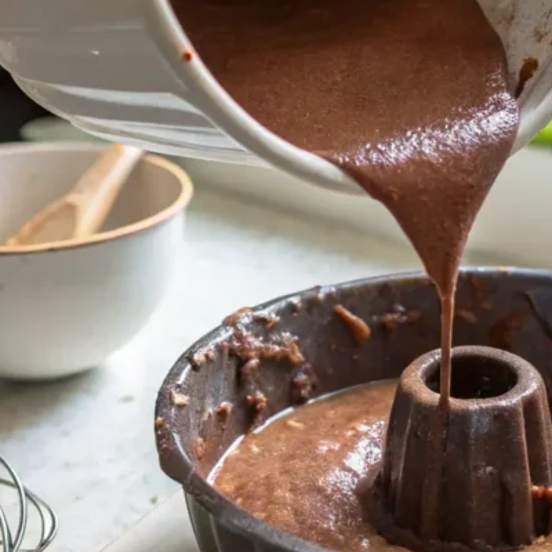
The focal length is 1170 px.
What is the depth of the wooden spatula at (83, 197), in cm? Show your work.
Opposite edges: (30, 247), (137, 148)
True span ≈ 11.0 cm
Span in pixels = √((137 - 30)² + (247 - 148)²) = 146 px
Distance from the camera = focal length · true span / span in pixels = 1170 · 11.0 / 146 = 88.2 cm
